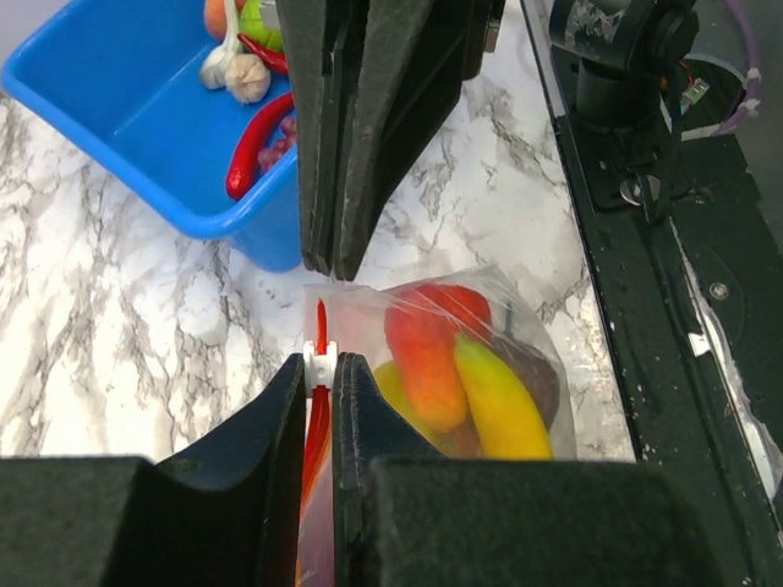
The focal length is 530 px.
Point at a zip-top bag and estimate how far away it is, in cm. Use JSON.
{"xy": [524, 321], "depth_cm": 39.0}
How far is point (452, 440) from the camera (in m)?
0.260
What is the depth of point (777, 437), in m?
0.319
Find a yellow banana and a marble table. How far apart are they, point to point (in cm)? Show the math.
Yellow banana: at (493, 398), depth ≈ 26.2 cm
Marble table: at (71, 306), depth ≈ 53.2 cm
Offset across the image ≈ 35.4 cm
Depth offset = 53.2 - 26.2 = 27.0 cm
Total distance = √(offset across the image² + depth offset²) = √(35.4² + 27.0²) = 44.5 cm
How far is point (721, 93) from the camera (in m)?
0.434
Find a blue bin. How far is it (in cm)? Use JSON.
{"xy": [108, 110], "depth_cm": 61.4}
